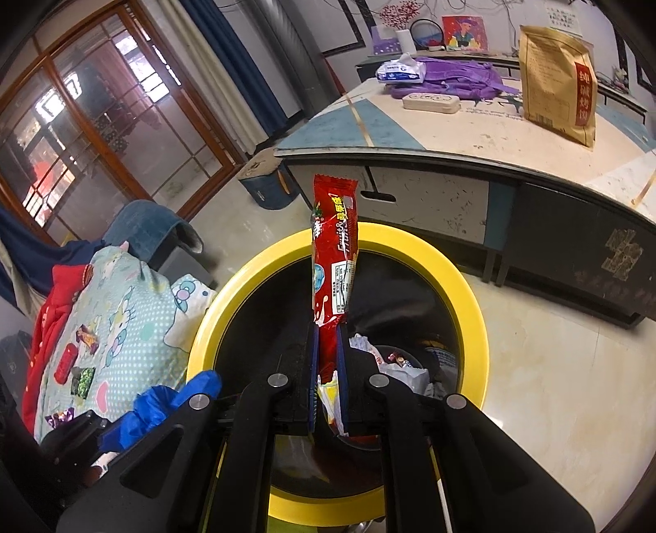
> Horizontal direction for moving the purple backpack at <468, 80> to the long red snack wrapper at <333, 213>? (left/right)
Left
> Depth from the camera, the long red snack wrapper at <333, 213> as reference: is the purple backpack at <468, 80> farther or closer?
Farther
> The long red snack wrapper at <333, 213> wider than 30 mm?
No
> Assuming the long red snack wrapper at <333, 213> stays put, should the purple backpack at <468, 80> be carried down or up in the picture to reach it?
Down
